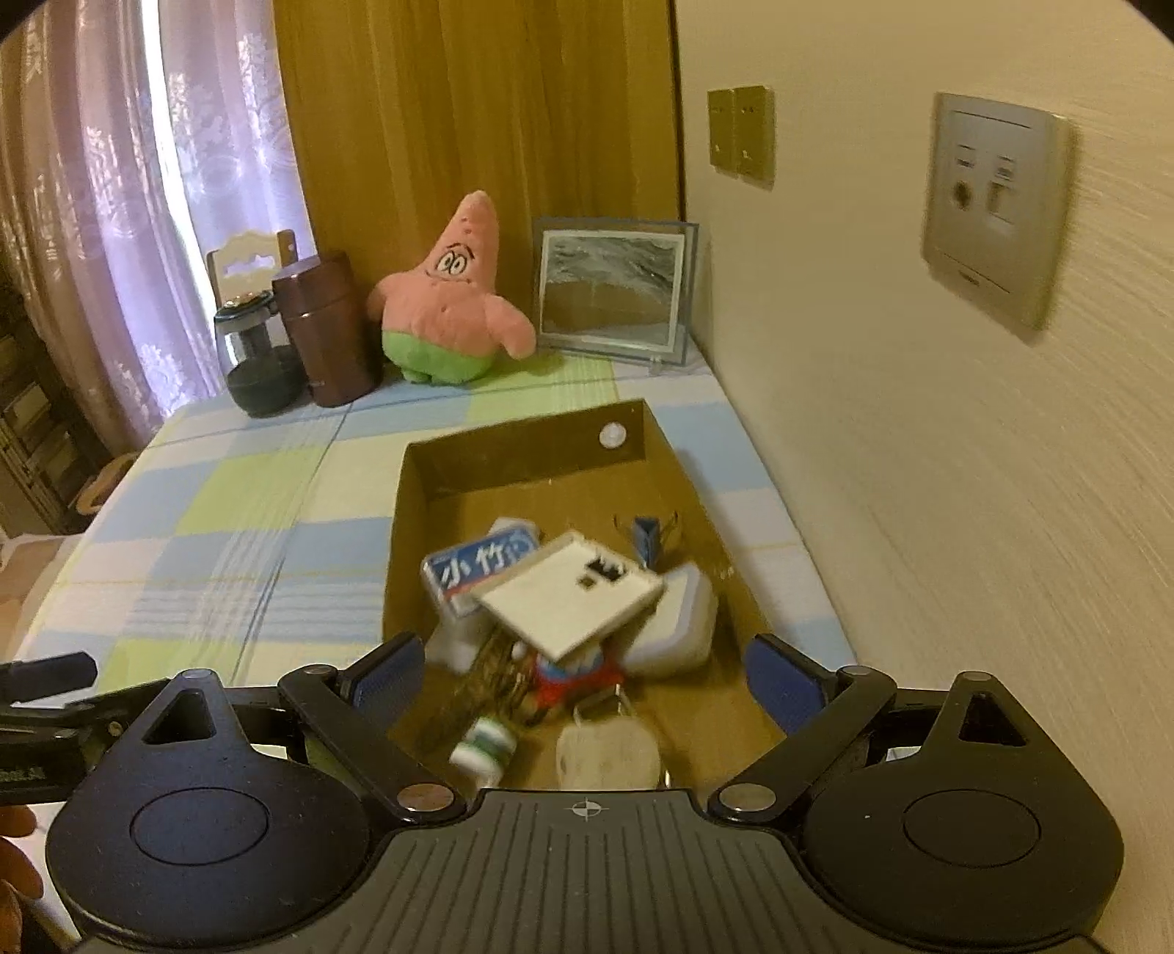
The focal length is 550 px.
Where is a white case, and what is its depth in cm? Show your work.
Pixel: (679, 624)
Endpoints: (654, 677), (707, 575)
Size in the image = √((707 − 654)² + (677 − 575)²) = 115 px
Actual size ≈ 6.7 cm
Distance = focal length × actual size ÷ size in the image = 550 × 6.7 ÷ 115 = 32.0 cm
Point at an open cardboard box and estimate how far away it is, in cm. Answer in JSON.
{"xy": [400, 544], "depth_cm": 37.1}
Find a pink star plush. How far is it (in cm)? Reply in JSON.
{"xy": [452, 301], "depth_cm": 58.9}
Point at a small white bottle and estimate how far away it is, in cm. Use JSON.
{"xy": [485, 751], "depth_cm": 27.5}
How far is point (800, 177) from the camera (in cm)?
31.5
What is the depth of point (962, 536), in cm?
21.3
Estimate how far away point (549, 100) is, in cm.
53.5
